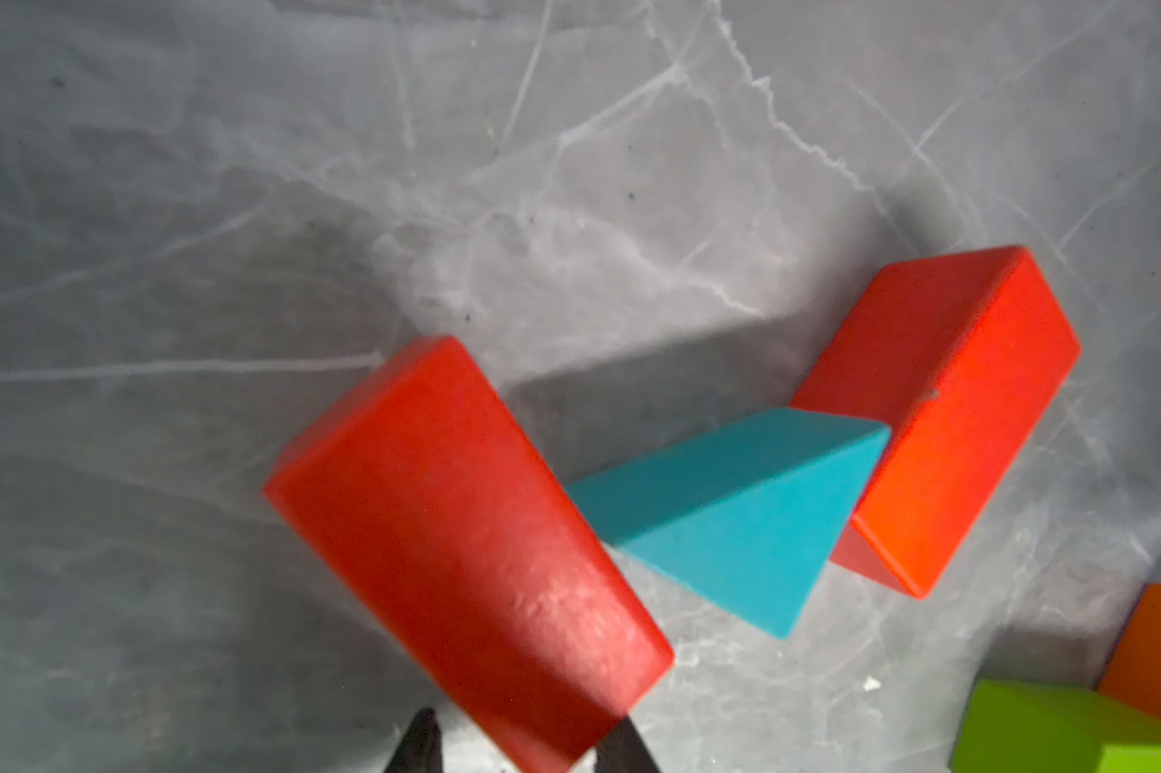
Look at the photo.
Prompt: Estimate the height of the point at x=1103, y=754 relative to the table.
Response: Its height is 2.9 cm.

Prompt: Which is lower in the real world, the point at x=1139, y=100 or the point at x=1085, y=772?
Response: The point at x=1139, y=100 is lower.

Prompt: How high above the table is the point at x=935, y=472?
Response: It's 2.9 cm up.

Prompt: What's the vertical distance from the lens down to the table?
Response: The camera is at 9.7 cm.

